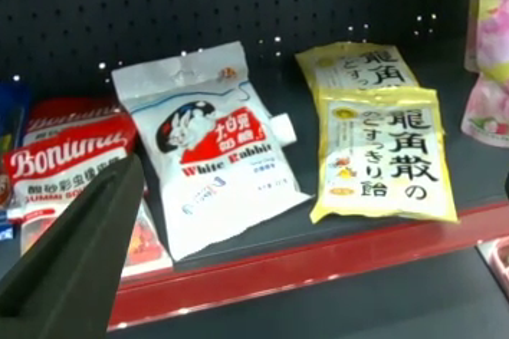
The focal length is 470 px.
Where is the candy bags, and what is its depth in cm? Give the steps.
Location: (387, 144)
Edge pixels: (319, 155), (444, 154)
Size in the image = sqrt((444 - 319)^2 + (155 - 154)^2) = 125 px
Physical size: about 12.3 cm
Distance = focal length * physical size / size in the image = 470 * 12.3 / 125 = 46.2 cm
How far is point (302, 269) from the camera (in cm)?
43.2
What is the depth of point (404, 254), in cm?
44.5
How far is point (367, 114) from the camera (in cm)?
51.1
